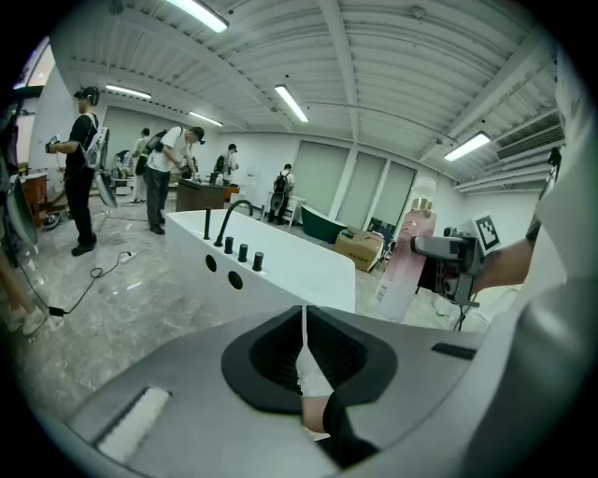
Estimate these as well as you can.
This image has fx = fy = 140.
Which is nearer to the camera, would you say: the bottle at pixel (407, 258) or the tub at pixel (279, 258)? Return JSON.
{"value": "bottle"}

Q: distance between the spot at (356, 181) and the bottle at pixel (407, 258), in meters? Return JSON.
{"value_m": 4.08}

Depth reading at the spot at (420, 161), in meters? Return JSON.
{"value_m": 2.66}

